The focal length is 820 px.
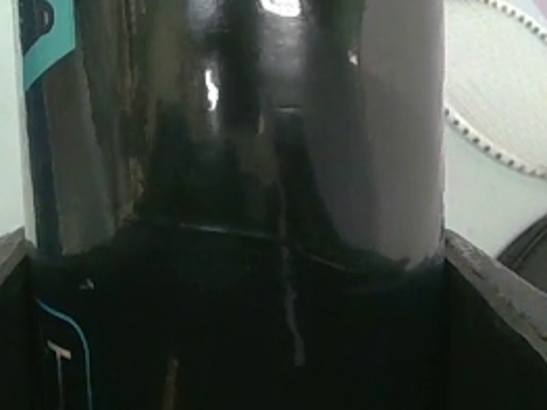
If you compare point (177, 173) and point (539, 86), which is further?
point (539, 86)

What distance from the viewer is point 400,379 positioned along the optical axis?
4.52 inches

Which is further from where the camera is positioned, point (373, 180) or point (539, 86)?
point (539, 86)

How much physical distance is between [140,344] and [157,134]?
1.07 inches

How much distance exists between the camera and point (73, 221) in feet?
0.348

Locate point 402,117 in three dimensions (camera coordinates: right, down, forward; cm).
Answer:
(1.7, -1.2, 10.8)

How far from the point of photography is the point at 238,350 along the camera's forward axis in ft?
0.341

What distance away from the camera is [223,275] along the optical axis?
4.02 inches

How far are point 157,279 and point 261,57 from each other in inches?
1.21

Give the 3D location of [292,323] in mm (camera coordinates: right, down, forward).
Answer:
(2, 15, 104)

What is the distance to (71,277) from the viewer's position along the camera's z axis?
0.353ft

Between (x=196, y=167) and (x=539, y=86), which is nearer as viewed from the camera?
(x=196, y=167)

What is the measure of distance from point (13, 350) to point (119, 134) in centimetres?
3.5

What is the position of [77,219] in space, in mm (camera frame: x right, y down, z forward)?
(-26, 2, 106)

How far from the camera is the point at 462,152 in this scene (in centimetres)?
57.6

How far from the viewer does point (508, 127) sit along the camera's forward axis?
62.7cm

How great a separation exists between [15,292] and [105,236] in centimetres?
2.0

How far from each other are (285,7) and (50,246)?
0.148 ft

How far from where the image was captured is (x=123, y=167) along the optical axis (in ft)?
0.333

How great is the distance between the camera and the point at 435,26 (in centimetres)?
11.2
